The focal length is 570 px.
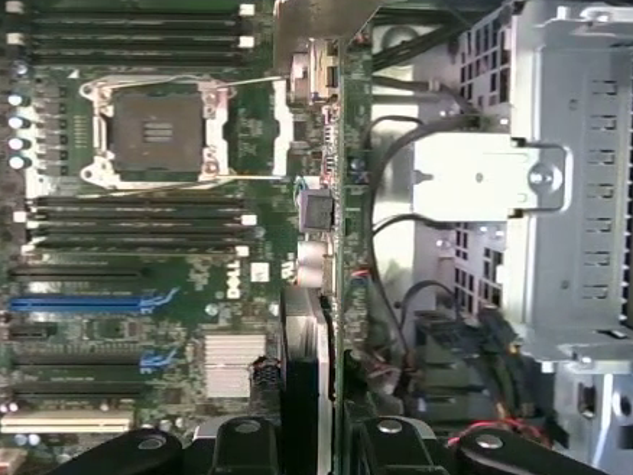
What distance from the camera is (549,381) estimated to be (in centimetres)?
33.1

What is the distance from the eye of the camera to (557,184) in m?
0.319

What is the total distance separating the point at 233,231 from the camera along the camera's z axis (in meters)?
0.383

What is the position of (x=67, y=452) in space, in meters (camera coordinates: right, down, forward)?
(-0.173, 0.150, 0.390)

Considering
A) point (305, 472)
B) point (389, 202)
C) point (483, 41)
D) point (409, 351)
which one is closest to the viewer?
point (305, 472)

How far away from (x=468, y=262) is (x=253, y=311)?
148 millimetres

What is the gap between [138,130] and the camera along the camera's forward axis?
1.214 feet

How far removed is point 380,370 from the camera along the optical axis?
39.6 cm

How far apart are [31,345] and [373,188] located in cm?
25.6

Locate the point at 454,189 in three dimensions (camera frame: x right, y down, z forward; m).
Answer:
(0.075, -0.026, 0.314)

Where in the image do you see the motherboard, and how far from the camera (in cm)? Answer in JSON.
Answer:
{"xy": [114, 237], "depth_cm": 37.7}

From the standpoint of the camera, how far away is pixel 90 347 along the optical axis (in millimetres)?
385

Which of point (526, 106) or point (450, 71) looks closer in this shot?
point (526, 106)

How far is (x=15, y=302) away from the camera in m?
0.371

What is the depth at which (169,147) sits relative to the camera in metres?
0.373

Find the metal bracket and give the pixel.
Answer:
(328, 6)

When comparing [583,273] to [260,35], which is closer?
[583,273]

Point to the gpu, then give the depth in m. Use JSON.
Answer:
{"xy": [309, 351], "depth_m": 0.140}

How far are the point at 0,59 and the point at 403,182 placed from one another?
0.284 metres

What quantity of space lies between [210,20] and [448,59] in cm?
16.9
